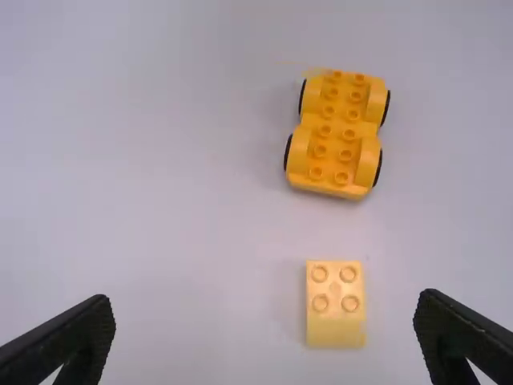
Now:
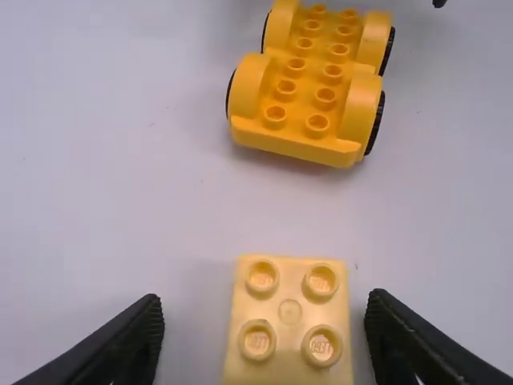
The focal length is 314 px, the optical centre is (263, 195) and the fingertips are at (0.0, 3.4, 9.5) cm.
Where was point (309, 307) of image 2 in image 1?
[344, 285]
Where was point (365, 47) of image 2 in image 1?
[370, 109]
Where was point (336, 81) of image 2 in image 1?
[351, 141]
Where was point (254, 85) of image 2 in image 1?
[303, 154]
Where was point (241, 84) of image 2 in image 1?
[295, 153]
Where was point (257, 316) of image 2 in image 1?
[319, 291]
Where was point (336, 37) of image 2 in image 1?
[350, 102]
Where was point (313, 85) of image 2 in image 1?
[337, 146]
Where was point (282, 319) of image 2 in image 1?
[331, 292]
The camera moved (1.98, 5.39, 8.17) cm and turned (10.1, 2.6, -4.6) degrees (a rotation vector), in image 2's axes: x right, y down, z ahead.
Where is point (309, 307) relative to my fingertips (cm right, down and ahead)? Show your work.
In image 1: (344, 285)
Lens distortion: small
Without the rotation = (344, 285) rotated by (-10.1, -2.6, 4.6) degrees = (324, 354)
Disparity in y = 354 - 307 = 47 px
Pixels from centre = 354 - 195 = 159 px
Depth = (focal length * move down - pixels from centre * move ahead) / disparity = (314 * 5.39 - 159 * 8.17) / 47 = (1692.46 - 1299.03) / 47 = 393.43 / 47 = 8.4 cm
Right of the camera = (x - centre x) * depth / focal length = (309 - 263) * 8.4 / 314 = 1.2 cm
Down from the camera = (y - centre y) * depth / focal length = (307 - 195) * 8.4 / 314 = 3.0 cm
Offset = (right, down, depth) - fingertips = (1.2, 3.0, 8.4) - (0.0, 3.4, 9.5) = (1.2, -0.4, -1.1) cm
Would closing now pinch that exact spot? yes
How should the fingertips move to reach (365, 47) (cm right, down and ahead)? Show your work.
In image 1: (370, 109)
Lens distortion: small
Without the rotation = (370, 109) rotated by (-10.1, -2.6, 4.6) degrees = (356, 175)
Disparity in y = 175 - 47 = 128 px
Pixels from centre = 175 - 195 = -20 px
Depth = (focal length * move down - pixels from centre * move ahead) / disparity = (314 * 5.39 - (-20) * 8.17) / 128 = (1692.46 - (-163.4)) / 128 = 1855.86 / 128 = 14.5 cm
Right of the camera = (x - centre x) * depth / focal length = (365 - 263) * 14.5 / 314 = 4.7 cm
Down from the camera = (y - centre y) * depth / focal length = (47 - 195) * 14.5 / 314 = -6.8 cm
Offset = (right, down, depth) - fingertips = (4.7, -6.8, 14.5) - (0.0, 3.4, 9.5) = (4.7, -10.2, 5.0) cm
Would closing now pinch that exact spot? no
